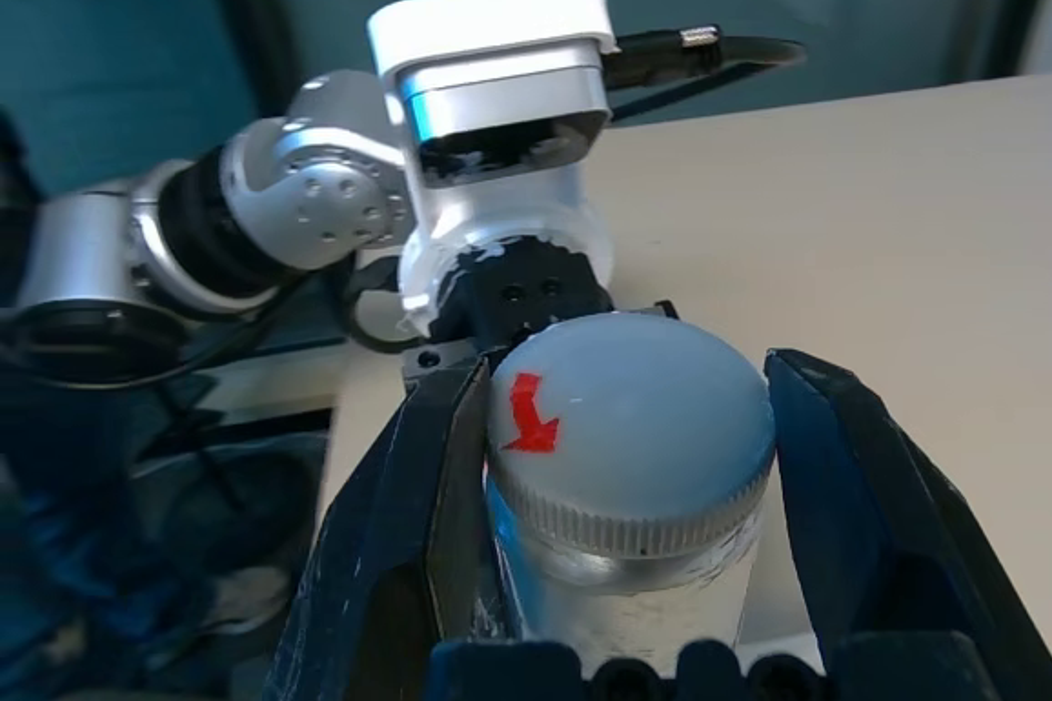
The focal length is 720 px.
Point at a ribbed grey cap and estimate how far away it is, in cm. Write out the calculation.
Position in the image: (632, 432)
Edge pixels: (490, 435), (774, 435)
Apparent size = 774 - 490 = 284 px
True size ≈ 4.8 cm
Distance from the camera = focal length · true size / apparent size = 720 · 4.8 / 284 = 12.2 cm
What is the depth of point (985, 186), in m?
0.562
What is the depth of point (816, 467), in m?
0.107
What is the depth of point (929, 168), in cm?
59.4
